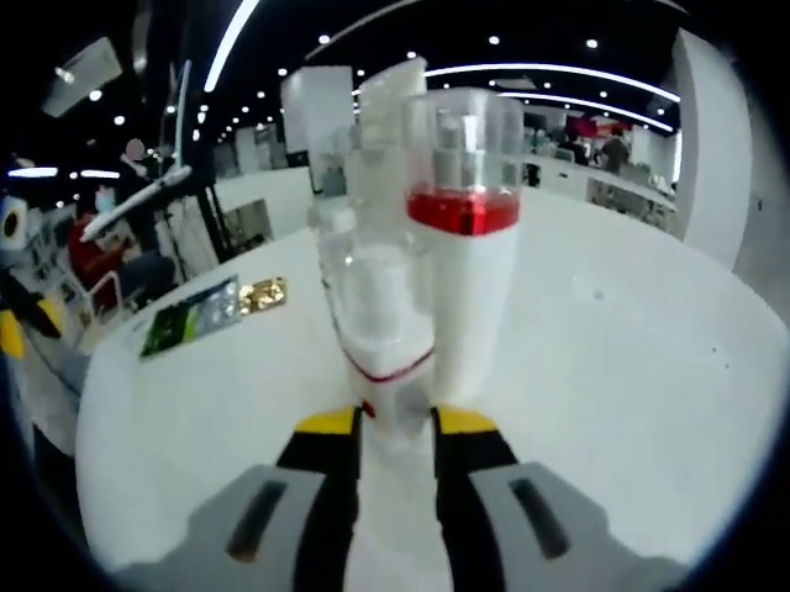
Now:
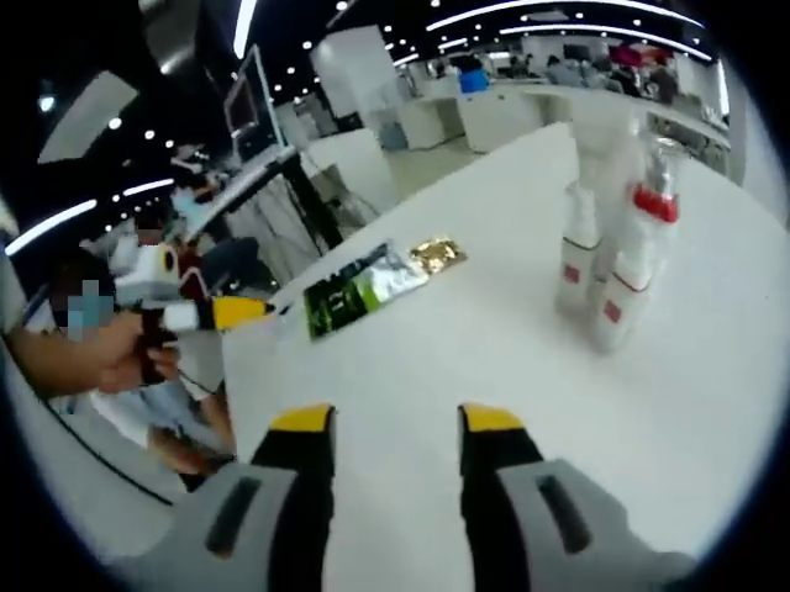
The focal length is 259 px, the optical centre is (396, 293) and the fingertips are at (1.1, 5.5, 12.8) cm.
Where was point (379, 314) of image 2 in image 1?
[194, 344]
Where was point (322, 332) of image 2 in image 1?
[148, 353]
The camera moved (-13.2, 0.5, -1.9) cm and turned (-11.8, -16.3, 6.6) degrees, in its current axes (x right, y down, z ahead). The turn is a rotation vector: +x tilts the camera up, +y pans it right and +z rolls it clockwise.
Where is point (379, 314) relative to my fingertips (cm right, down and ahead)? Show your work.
Same point in image 1: (194, 344)
Lens distortion: too large to triangulate
Depth by eye ≈ 29.4 cm
Right of the camera = (x - centre x) * depth / focal length = (379 - 396) * 29.4 / 259 = -1.9 cm
Down from the camera = (y - centre y) * depth / focal length = (314 - 293) * 29.4 / 259 = 2.4 cm
Offset = (right, down, depth) - fingertips = (-1.9, 2.4, 29.4) - (1.1, 5.5, 12.8) = (-3.0, -3.1, 16.6) cm
Is that point where the fingertips would close? no
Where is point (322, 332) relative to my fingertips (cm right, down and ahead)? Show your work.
Same point in image 1: (148, 353)
Lens distortion: too large to triangulate
Depth by eye ≈ 30.3 cm
Right of the camera ≈ -8.9 cm
Down from the camera ≈ 4.8 cm
Offset = (right, down, depth) - fingertips = (-8.9, 4.8, 30.3) - (1.1, 5.5, 12.8) = (-10.0, -0.7, 17.5) cm
Is that point where the fingertips would close? no
